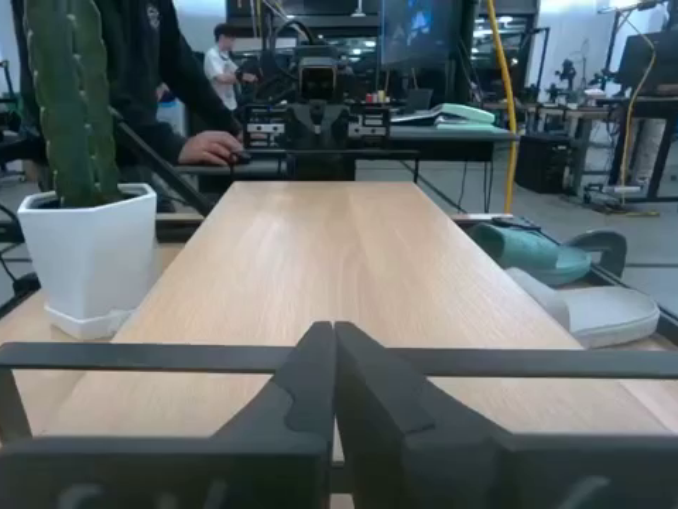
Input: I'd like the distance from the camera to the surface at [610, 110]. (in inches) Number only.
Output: 156.3
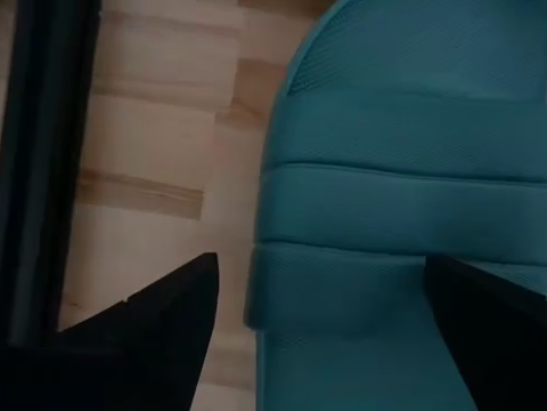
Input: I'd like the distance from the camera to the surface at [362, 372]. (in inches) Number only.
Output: 4.7
